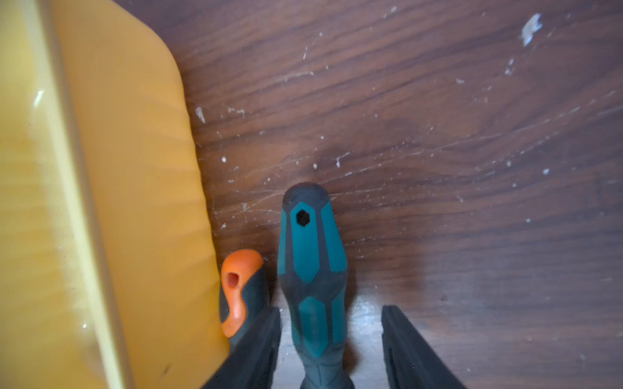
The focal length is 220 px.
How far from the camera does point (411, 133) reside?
104mm

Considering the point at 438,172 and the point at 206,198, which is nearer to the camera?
the point at 438,172

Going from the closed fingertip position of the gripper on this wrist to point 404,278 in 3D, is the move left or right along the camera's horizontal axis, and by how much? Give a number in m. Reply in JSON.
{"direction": "right", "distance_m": 0.040}

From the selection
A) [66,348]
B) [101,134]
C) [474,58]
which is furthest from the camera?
[66,348]

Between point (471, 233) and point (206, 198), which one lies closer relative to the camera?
point (471, 233)

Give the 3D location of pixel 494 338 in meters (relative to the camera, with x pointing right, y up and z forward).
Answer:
(0.080, -0.062, 0.102)

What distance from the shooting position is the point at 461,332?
10.4 cm

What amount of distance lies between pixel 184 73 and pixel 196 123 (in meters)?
0.03

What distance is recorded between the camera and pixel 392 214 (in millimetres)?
108

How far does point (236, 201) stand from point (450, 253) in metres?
0.12

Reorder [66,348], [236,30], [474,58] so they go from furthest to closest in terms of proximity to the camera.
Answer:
[66,348] → [236,30] → [474,58]

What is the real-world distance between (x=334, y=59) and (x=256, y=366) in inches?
4.99

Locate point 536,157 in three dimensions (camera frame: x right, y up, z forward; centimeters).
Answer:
(9.1, 1.5, 9.3)

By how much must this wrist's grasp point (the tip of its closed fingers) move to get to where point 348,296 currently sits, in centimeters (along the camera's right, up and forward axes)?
(1.4, 0.1, 2.1)

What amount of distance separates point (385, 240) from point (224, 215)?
3.69 inches

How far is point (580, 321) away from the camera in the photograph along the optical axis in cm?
9.3

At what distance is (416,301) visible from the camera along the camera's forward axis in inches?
4.26

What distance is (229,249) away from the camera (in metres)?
0.13

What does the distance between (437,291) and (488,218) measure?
0.04m

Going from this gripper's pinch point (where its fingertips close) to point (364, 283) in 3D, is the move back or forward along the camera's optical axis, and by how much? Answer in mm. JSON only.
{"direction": "forward", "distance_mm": 19}

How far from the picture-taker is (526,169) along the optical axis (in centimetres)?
9.4

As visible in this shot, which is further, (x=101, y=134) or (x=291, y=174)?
(x=291, y=174)

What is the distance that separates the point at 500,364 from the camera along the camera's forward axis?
102 millimetres

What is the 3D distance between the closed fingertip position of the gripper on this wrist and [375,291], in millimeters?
33

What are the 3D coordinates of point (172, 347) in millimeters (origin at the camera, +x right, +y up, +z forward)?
(-57, -54, 83)

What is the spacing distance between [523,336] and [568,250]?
0.135 ft

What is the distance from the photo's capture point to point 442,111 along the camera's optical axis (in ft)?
0.33
